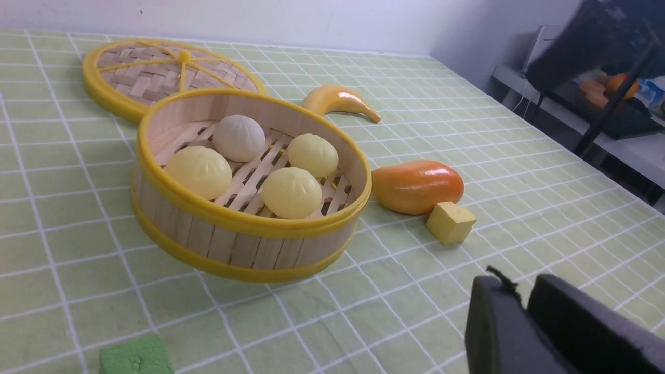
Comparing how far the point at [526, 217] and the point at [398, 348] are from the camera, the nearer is the point at [398, 348].
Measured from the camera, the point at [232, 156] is 47.6 cm away.
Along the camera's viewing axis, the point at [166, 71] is 56.5 cm out.
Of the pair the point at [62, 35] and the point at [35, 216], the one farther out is the point at [62, 35].
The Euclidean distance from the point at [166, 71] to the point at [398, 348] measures 41.3 cm.
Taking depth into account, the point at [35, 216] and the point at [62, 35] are 35.3 cm apart.
